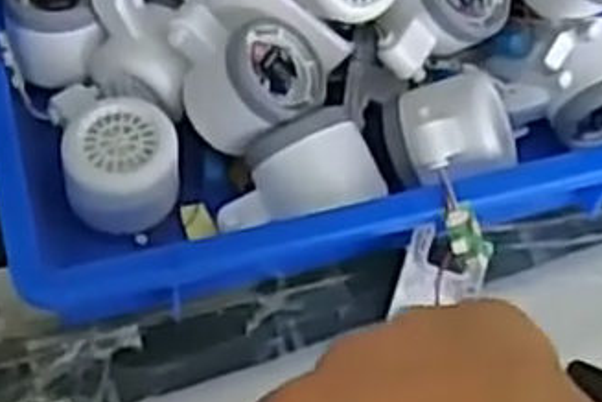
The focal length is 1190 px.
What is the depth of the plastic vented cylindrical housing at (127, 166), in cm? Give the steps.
Endpoints: (119, 96), (119, 234)
Real size ≈ 7.0 cm
Size in pixels = 234 - 96 = 138 px
Depth = focal length × real size / size in pixels = 1190 × 7.0 / 138 = 60.4 cm
